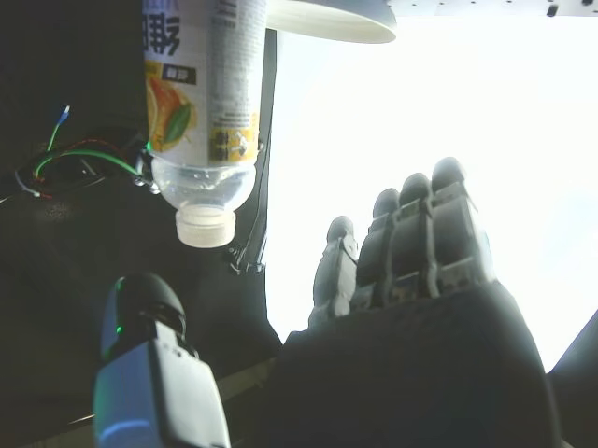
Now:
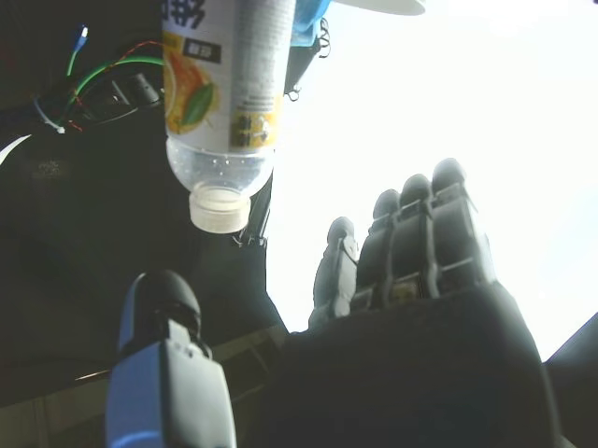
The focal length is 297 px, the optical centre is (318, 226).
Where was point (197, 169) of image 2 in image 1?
[181, 186]
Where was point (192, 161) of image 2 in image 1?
[176, 178]
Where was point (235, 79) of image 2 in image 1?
[211, 98]
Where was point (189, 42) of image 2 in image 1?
[167, 67]
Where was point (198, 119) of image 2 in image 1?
[178, 136]
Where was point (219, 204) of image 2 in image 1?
[203, 219]
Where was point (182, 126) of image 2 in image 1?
[164, 144]
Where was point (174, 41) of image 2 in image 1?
[154, 67]
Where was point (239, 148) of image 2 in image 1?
[218, 162]
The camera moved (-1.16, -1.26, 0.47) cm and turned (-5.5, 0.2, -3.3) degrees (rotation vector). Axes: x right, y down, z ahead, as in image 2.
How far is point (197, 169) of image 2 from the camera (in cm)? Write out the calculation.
Match in image 1: (181, 186)
Lens distortion: small
Without the rotation = (181, 186) rotated by (5.5, -0.2, 3.3) degrees = (181, 148)
Parallax in y = 148 − 169 = -21 px
Pixels from centre = 148 − 226 = -78 px
Depth = (focal length × move down − pixels from centre × move ahead) ÷ parallax = (297 × (-1.26) − (-78) × 0.47) ÷ (-21) = (-374.22 − (-36.66)) ÷ (-21) = -337.56 ÷ (-21) = 16.1 cm
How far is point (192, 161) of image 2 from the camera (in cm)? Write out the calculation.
Match in image 1: (176, 178)
Lens distortion: small
Without the rotation = (176, 178) rotated by (5.5, -0.2, 3.3) degrees = (176, 140)
Parallax in y = 140 − 161 = -21 px
Pixels from centre = 140 − 226 = -86 px
Depth = (focal length × move down − pixels from centre × move ahead) ÷ parallax = (297 × (-1.26) − (-86) × 0.47) ÷ (-21) = (-374.22 − (-40.42)) ÷ (-21) = -333.8 ÷ (-21) = 15.9 cm
